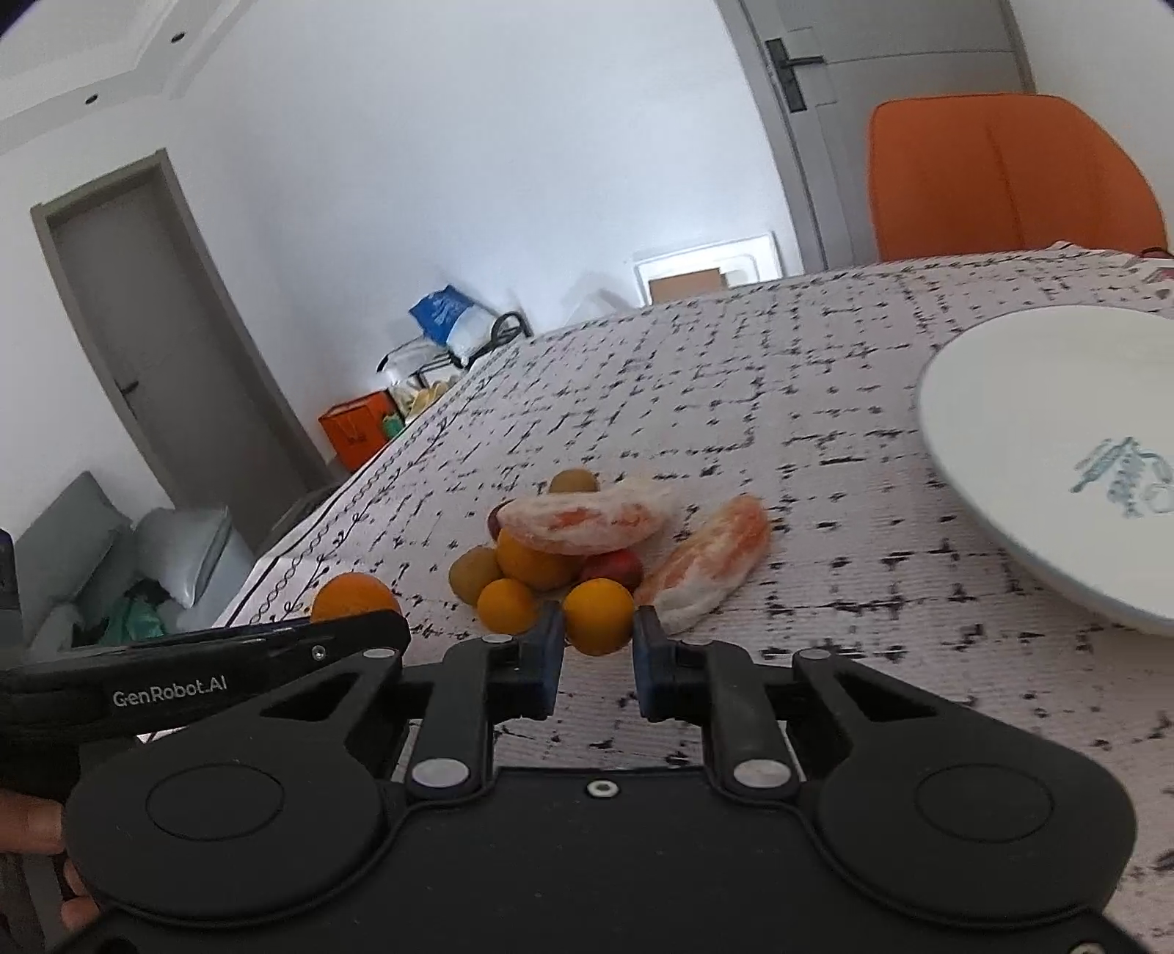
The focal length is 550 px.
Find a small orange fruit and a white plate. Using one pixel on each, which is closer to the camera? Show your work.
Small orange fruit: at (596, 610), depth ~ 13.1 cm
White plate: at (1045, 412), depth ~ 18.5 cm
Comparison: 13.1 < 18.5
Closer to the camera: small orange fruit
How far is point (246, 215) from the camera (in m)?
1.94
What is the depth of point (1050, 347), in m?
0.19
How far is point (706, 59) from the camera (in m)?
1.21
